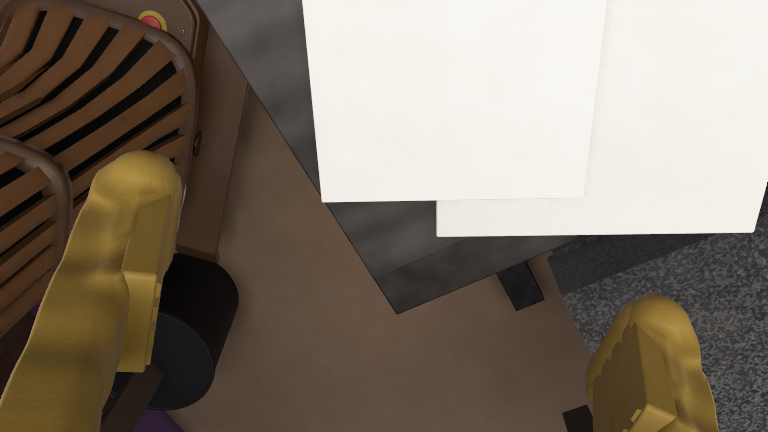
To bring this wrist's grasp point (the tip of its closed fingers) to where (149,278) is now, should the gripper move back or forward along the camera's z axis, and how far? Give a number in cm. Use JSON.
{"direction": "back", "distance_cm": 4.2}

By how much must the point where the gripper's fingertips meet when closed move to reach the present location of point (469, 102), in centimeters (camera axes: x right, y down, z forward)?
(5.1, -8.6, 23.2)

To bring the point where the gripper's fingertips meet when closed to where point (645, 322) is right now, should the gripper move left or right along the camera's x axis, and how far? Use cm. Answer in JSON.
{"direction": "right", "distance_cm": 5.3}

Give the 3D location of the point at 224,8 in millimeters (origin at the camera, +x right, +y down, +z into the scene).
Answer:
(-98, -127, 354)

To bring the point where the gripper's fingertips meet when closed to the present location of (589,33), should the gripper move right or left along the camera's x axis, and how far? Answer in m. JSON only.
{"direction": "right", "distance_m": 0.120}

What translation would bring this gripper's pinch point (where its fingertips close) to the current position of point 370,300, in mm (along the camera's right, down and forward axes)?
(-36, 189, 1249)

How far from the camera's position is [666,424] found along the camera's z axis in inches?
3.95

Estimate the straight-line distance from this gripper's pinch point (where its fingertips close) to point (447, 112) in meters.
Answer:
0.25

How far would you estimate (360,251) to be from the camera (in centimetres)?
42.5

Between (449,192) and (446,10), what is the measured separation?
0.389 feet

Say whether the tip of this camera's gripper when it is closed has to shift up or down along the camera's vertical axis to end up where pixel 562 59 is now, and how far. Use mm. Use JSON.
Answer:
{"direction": "up", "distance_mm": 109}

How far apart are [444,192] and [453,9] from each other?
119mm

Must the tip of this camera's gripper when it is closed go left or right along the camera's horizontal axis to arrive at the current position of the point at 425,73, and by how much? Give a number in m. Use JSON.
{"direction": "right", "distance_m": 0.023}

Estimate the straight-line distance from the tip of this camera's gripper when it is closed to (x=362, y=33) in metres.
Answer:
0.25

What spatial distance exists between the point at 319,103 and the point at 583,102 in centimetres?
16.8

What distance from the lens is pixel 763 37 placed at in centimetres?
34.4

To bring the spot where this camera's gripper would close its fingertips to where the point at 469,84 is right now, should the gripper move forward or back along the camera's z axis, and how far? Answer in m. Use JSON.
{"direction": "forward", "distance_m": 0.227}

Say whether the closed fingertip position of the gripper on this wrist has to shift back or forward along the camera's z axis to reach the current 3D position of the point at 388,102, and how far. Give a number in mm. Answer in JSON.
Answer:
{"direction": "forward", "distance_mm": 235}

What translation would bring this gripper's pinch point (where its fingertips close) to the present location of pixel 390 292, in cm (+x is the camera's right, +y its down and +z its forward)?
(0.2, 4.5, 30.5)

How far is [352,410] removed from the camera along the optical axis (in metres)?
1.54
